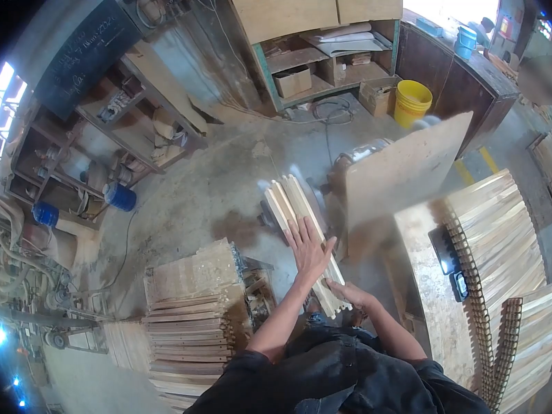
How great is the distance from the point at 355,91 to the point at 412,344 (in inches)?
90.33

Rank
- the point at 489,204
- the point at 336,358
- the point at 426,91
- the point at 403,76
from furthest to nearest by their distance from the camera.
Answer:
1. the point at 403,76
2. the point at 426,91
3. the point at 489,204
4. the point at 336,358

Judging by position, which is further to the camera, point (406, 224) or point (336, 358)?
point (406, 224)

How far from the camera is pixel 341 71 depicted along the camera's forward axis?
5.430 feet

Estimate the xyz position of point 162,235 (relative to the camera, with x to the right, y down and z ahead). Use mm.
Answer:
(-1156, 277, 1930)

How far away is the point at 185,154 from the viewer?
2163 mm

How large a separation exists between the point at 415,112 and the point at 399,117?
0.581 ft

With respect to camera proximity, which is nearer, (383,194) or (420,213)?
(420,213)

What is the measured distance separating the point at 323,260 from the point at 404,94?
1758mm

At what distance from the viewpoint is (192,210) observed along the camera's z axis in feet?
6.300

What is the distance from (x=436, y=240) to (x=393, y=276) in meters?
0.618

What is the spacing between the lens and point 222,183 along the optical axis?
6.249 feet

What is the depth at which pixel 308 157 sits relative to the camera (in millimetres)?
1775

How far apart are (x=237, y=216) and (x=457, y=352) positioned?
169.3 cm

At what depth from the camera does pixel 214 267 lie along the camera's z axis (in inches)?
32.80

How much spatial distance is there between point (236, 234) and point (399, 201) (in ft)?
4.014

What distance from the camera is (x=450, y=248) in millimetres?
538

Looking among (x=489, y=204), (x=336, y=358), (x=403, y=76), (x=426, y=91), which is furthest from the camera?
(x=403, y=76)

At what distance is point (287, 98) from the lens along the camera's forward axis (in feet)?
5.752

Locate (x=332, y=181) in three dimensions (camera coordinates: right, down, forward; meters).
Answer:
(0.202, -0.093, 0.739)

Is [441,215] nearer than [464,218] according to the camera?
No

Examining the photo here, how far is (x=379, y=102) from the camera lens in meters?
1.610

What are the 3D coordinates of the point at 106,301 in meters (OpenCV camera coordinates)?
(-2.329, 1.225, 1.970)
